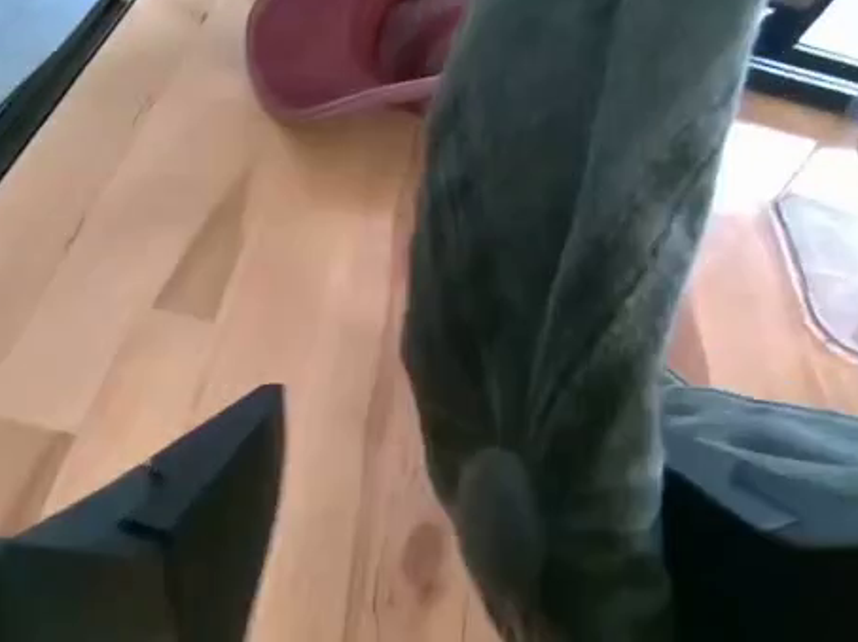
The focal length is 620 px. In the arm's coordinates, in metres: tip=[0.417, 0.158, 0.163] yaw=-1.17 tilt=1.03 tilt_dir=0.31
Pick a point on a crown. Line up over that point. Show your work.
Crown: at (588, 245)
Where the gripper would land: (428, 408)
Offset right in the picture: about 0.010 m
Offset up in the picture: about -0.002 m
Picture right, in the arm's axes = (cos(yaw), sin(yaw)) = (cos(-1.17), sin(-1.17)) = (0.390, -0.921)
Picture up, in the arm's axes = (-sin(yaw), cos(yaw)) = (0.921, 0.390)
Move = offset right * picture right + offset up * picture up = 0.010 * (0.390, -0.921) + (-0.002) * (0.921, 0.390) = (0.002, -0.010) m
Goal = tip + move = (0.417, 0.158) + (0.002, -0.010) = (0.419, 0.148) m
Length of the move = sqrt(0.002^2 + (-0.010)^2) = 0.010 m
Lined up to begin with (within 0.02 m)? 0.010 < 0.02, so yes
